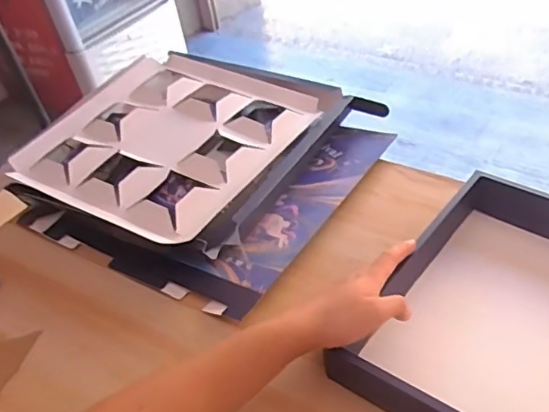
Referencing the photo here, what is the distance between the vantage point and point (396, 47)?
269.0cm

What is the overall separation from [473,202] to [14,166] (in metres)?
0.633

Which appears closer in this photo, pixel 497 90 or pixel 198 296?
pixel 198 296

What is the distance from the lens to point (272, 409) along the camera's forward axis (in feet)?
1.708

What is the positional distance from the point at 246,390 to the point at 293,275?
208mm

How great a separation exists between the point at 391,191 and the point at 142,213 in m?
0.346

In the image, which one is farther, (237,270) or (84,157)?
(84,157)

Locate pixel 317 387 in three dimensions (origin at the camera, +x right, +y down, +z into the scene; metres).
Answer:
(0.045, 0.190, 0.552)

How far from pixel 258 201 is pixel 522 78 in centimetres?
221.7

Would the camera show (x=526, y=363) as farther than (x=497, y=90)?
No

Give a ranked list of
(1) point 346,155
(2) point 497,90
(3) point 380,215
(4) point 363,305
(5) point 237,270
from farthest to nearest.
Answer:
(2) point 497,90
(1) point 346,155
(3) point 380,215
(5) point 237,270
(4) point 363,305

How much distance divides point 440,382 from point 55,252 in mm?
553

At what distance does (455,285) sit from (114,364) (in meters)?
0.452

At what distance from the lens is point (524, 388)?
68.1 cm

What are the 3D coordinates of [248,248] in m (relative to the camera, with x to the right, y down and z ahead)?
(-0.032, 0.057, 0.709)

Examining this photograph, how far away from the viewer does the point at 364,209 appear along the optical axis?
2.505 ft

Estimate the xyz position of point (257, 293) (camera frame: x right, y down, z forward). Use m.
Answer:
(-0.019, 0.108, 0.663)

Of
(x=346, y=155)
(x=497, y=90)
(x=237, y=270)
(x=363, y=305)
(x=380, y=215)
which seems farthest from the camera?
(x=497, y=90)

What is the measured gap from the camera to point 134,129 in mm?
849

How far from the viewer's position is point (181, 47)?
2638mm

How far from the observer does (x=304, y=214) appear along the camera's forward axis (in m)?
0.751

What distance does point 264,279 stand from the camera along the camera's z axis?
26.44 inches

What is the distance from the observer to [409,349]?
2.363 ft
